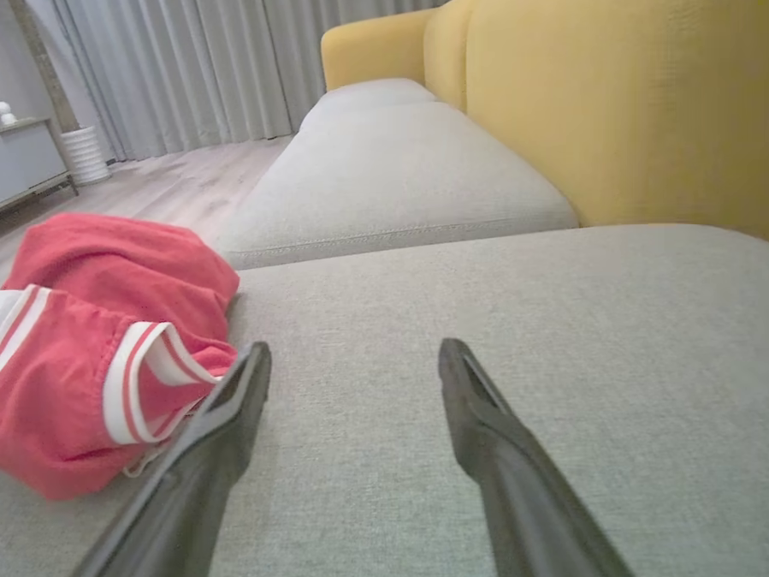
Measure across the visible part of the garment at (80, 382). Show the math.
Actual span ≈ 17.6 cm
Edge pixels: (24, 481), (170, 226)
Span in pixels = √((170 - 24)² + (481 - 226)²) = 294 px
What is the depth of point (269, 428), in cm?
24.1
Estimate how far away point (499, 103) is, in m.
1.028
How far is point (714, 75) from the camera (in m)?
0.430
